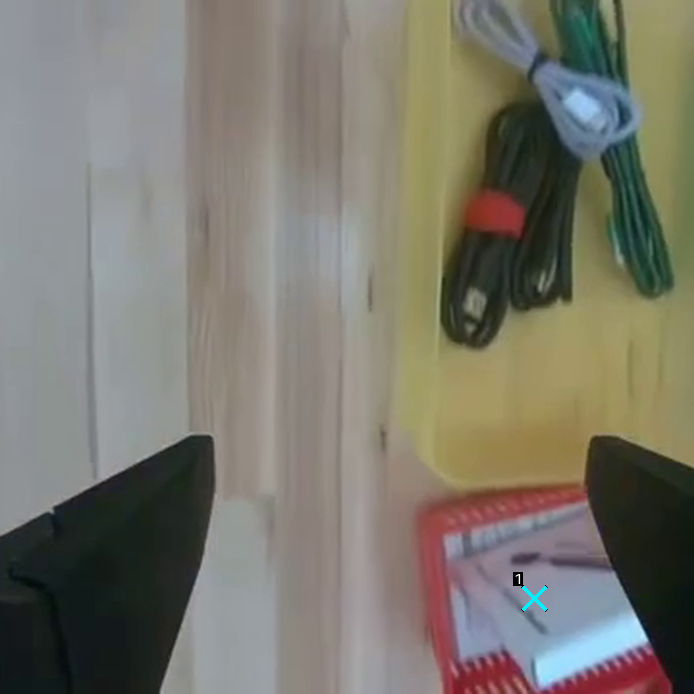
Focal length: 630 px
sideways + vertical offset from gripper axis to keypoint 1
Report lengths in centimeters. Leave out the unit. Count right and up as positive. [+7.8, -15.4]
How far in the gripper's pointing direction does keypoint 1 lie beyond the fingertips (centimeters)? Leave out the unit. 13.6
